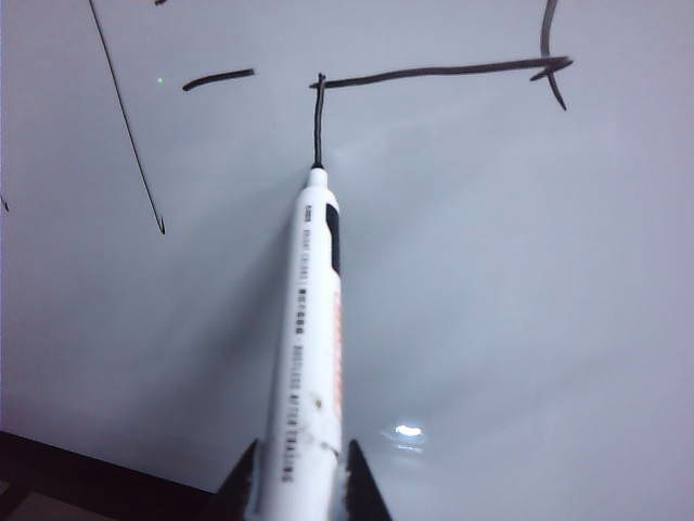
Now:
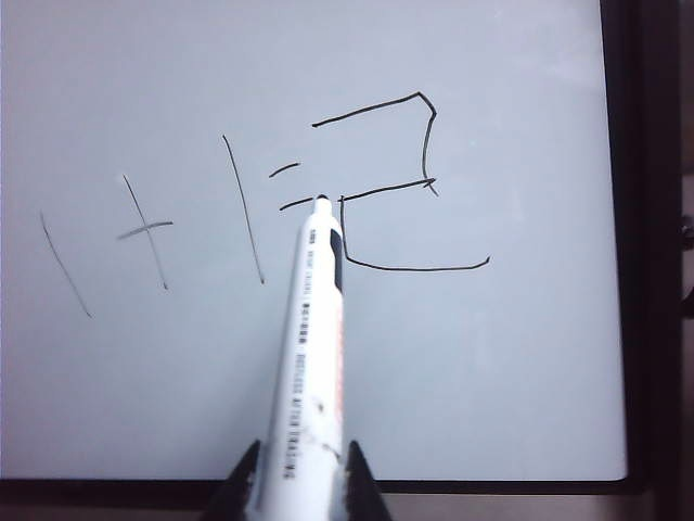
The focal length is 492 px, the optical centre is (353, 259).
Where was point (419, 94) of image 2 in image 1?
out of view
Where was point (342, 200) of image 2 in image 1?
[319, 86]
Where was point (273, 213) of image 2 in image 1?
[172, 96]
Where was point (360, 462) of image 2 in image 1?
on the gripper
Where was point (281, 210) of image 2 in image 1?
[186, 89]
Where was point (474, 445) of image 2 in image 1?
out of view
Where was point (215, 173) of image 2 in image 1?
out of view
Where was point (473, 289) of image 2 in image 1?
[583, 326]
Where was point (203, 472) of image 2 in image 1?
[104, 461]
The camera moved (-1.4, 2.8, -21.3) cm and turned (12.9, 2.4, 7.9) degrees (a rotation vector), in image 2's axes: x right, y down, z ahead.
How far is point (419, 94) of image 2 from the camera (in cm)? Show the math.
Match in image 1: out of view, so can't triangulate
Depth by eye ~ 33.4 cm
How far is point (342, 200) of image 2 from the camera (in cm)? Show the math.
Match in image 1: (319, 86)
Lens distortion: small
Without the rotation = (319, 86) rotated by (-12.9, -2.4, -7.9) degrees = (285, 210)
Disparity in x = 285 - 342 = -57 px
Pixels from centre = 285 - 353 = -68 px
Depth = (focal length * move right - pixels from centre * move ahead) / disparity = (492 * (-1.4) - (-68) * (-21.3)) / (-57) = (-688.8 - 1448.4) / (-57) = -2137.2 / (-57) = 37.5 cm
